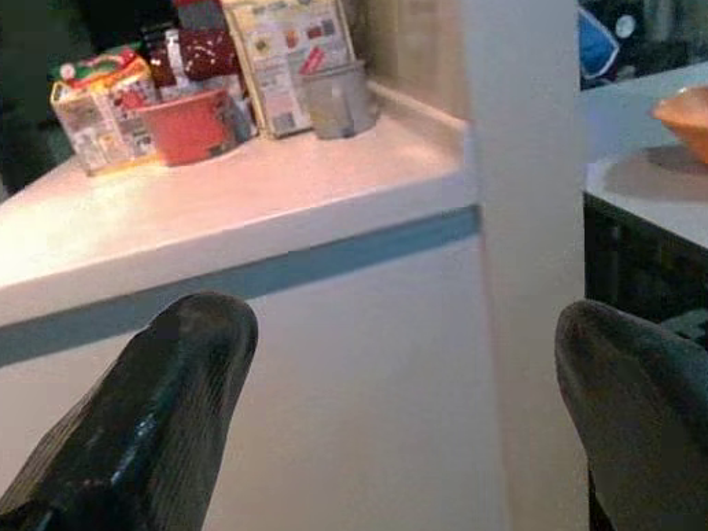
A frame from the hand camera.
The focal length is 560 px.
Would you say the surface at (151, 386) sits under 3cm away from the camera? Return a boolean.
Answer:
false
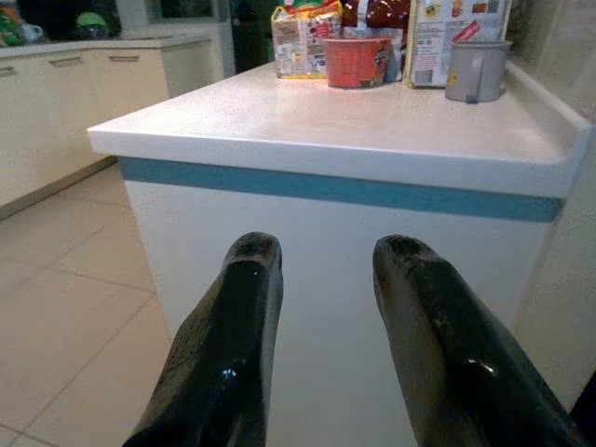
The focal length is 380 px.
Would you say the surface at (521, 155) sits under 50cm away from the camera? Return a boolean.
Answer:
true
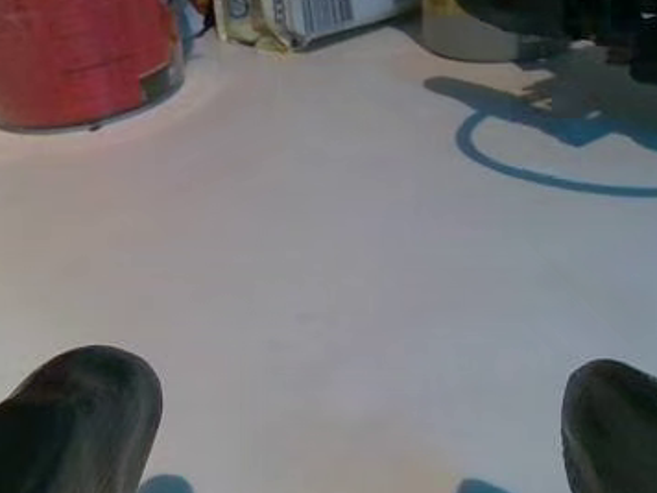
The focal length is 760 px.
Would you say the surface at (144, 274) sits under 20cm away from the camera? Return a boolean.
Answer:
false
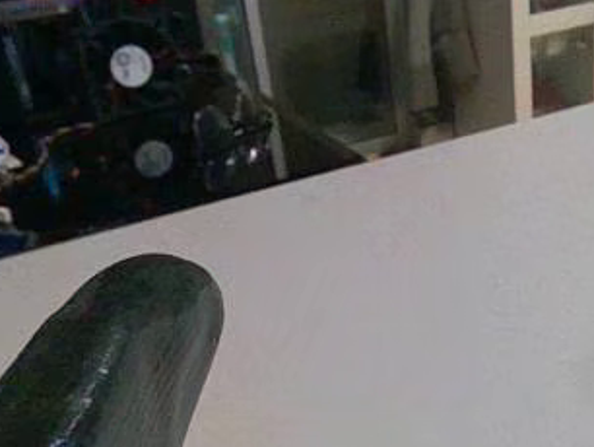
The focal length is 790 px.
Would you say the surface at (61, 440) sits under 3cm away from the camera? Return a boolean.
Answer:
false
